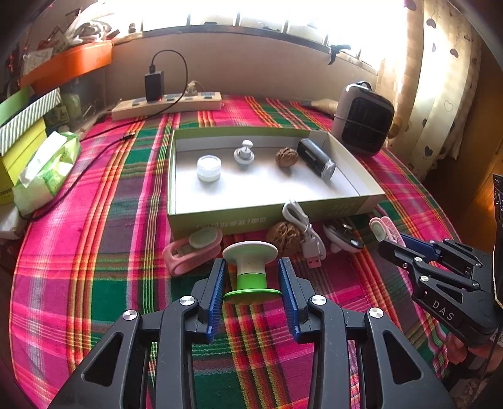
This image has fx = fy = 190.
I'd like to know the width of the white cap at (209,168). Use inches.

1.0 in

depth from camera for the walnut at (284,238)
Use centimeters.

14.4 cm

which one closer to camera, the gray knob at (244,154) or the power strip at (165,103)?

The gray knob

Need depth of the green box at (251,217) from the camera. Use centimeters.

15.6 cm

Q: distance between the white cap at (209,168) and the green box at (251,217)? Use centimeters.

8.1 cm

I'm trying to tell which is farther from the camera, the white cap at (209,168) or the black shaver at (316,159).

The black shaver

